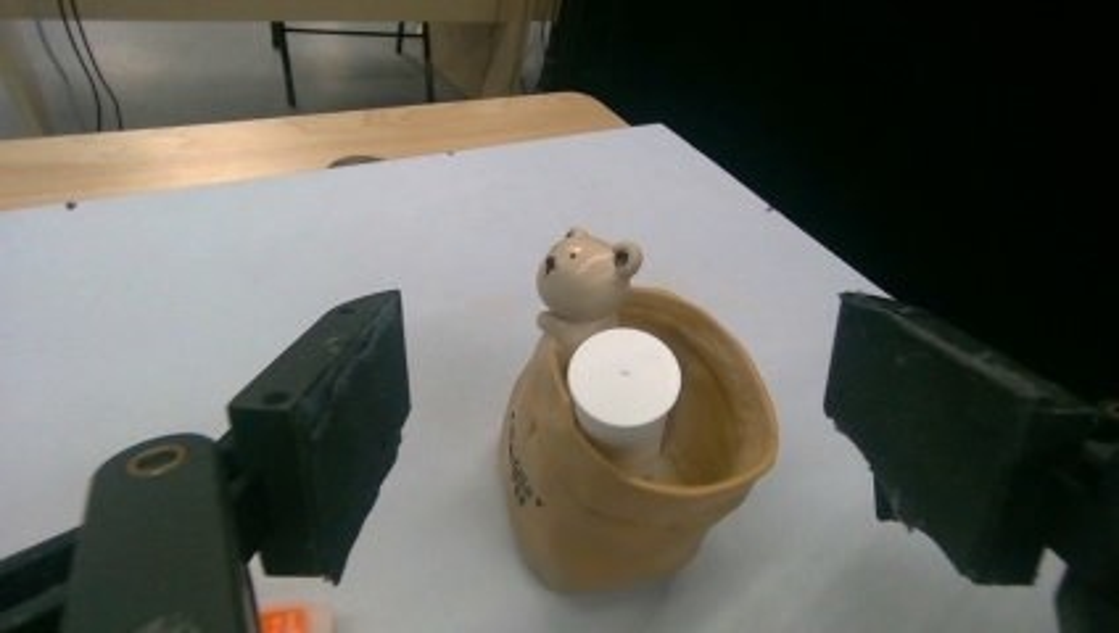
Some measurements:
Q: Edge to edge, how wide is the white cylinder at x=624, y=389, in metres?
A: Approximately 0.025 metres
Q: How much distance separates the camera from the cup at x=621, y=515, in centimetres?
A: Approximately 15.0 centimetres
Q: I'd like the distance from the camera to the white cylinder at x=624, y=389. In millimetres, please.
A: Approximately 136 millimetres
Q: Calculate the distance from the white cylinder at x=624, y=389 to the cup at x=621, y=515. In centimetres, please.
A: Approximately 3.8 centimetres
